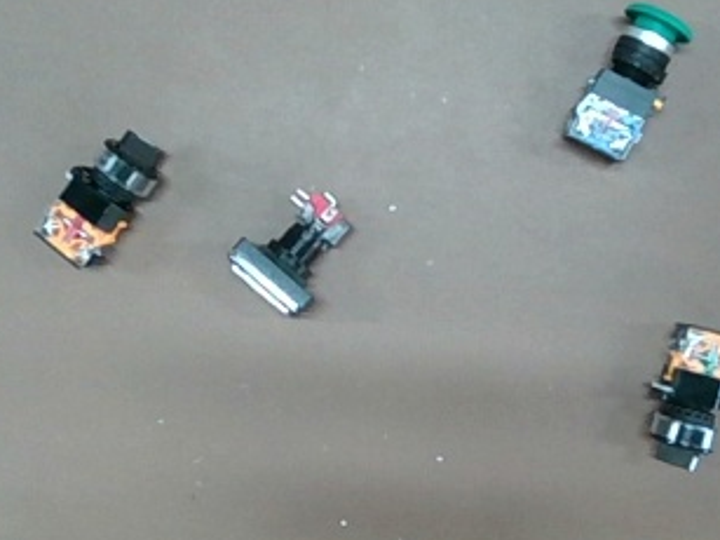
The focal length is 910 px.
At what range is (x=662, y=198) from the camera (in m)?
0.50

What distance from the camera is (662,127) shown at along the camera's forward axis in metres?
0.50

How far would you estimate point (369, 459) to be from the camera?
0.52 m

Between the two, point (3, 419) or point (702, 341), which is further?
point (3, 419)

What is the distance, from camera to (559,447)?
511mm

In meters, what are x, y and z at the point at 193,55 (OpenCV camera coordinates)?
(-0.093, -0.120, 0.518)

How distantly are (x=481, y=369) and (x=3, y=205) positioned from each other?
0.29m

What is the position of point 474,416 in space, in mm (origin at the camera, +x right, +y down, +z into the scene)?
(66, 84, 514)

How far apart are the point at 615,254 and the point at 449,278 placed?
0.09 m

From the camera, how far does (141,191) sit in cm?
50.7

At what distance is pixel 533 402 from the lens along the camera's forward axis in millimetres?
511

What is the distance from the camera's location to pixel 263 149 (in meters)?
0.52

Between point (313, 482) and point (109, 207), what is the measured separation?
0.19 metres

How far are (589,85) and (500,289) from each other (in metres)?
0.12

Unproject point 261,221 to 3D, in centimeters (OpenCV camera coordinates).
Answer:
(-5.5, -2.7, 51.9)

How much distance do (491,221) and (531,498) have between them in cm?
16.0

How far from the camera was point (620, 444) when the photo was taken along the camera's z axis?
50.8 centimetres

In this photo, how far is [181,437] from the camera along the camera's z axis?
20.76 inches

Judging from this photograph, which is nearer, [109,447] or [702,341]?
[702,341]

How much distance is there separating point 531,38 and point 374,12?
8.8cm

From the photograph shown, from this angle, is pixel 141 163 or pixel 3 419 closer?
pixel 141 163
